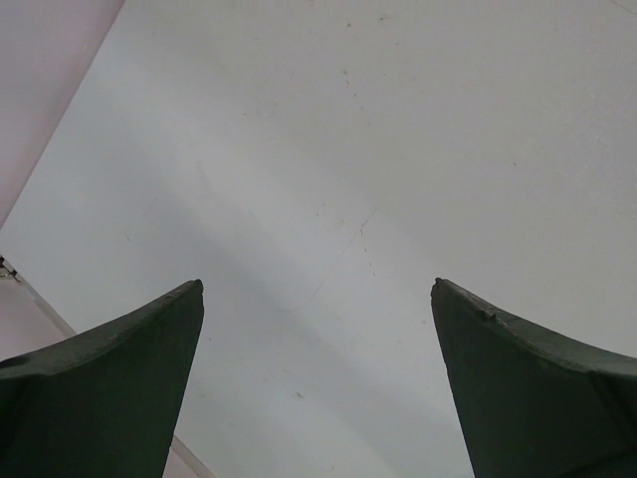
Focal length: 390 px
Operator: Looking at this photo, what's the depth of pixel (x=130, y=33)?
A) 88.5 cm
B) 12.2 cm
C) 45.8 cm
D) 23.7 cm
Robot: C
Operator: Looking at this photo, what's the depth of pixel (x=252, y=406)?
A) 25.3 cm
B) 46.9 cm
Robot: B
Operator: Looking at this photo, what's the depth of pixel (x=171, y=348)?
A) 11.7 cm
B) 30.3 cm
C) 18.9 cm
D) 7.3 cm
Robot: A
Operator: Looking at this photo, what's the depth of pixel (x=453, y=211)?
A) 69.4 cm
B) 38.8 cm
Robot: B
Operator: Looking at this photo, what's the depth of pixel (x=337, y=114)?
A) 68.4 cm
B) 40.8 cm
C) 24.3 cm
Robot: B
